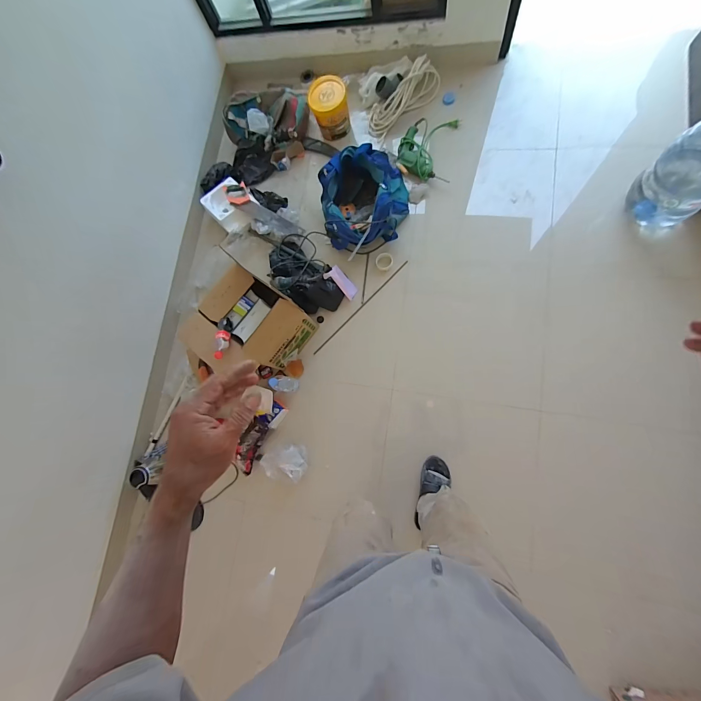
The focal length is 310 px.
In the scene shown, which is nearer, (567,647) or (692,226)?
(567,647)

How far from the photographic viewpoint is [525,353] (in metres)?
1.319

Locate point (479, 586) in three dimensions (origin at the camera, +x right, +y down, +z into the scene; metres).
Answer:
(0.185, 0.337, 0.449)

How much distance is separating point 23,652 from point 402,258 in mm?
1473

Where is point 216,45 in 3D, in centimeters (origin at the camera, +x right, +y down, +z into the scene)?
(-67.4, -153.3, 158.5)

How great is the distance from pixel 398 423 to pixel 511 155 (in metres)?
1.306

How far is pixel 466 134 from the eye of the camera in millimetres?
1538

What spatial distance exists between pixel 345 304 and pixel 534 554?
122.5cm

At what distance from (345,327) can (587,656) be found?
144.0cm

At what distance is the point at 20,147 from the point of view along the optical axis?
114.0cm

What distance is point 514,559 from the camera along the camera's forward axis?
46.59 inches

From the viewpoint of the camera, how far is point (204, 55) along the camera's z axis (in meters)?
1.541

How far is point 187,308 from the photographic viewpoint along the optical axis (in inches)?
61.39

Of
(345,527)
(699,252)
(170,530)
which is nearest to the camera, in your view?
(170,530)

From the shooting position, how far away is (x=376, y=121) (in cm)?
155.8

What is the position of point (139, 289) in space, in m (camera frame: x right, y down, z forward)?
(-1.241, -0.359, 1.848)

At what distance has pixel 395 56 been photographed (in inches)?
59.76

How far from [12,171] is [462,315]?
185.0 cm

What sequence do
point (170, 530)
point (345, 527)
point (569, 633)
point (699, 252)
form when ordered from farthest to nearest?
point (699, 252), point (569, 633), point (345, 527), point (170, 530)

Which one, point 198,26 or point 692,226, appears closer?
point 692,226

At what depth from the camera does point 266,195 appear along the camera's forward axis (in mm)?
1553

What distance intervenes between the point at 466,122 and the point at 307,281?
1109mm
